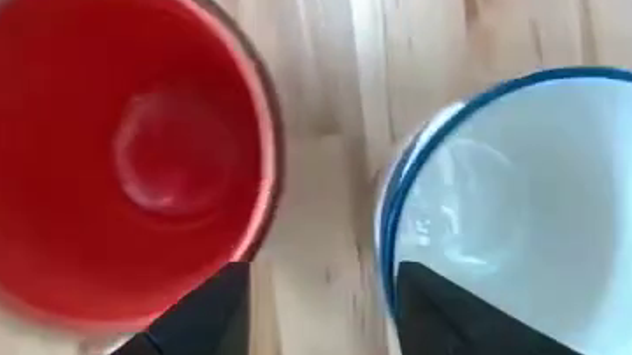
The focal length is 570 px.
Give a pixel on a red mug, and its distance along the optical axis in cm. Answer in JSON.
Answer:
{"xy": [102, 139], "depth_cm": 21.1}

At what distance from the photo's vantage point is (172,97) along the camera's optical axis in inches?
8.78

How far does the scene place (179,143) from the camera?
22.6 centimetres

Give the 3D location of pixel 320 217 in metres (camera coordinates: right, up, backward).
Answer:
(0.001, -0.016, -0.233)

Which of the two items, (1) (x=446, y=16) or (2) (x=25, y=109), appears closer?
(2) (x=25, y=109)

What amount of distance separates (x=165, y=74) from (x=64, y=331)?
114mm

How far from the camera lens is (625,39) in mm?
231

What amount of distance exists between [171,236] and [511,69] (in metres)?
0.148

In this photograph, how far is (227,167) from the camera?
8.88 inches

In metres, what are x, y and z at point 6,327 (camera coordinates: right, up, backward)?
(-0.133, -0.064, -0.233)

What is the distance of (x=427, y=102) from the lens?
0.231 metres

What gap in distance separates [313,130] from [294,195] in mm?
27

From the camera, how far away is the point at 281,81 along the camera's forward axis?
230mm

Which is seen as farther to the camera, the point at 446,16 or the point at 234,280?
the point at 446,16

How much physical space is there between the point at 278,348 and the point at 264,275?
0.104ft

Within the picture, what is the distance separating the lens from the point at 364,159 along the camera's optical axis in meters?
0.232

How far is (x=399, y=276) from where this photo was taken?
10.1 cm

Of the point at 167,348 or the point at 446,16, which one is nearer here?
the point at 167,348
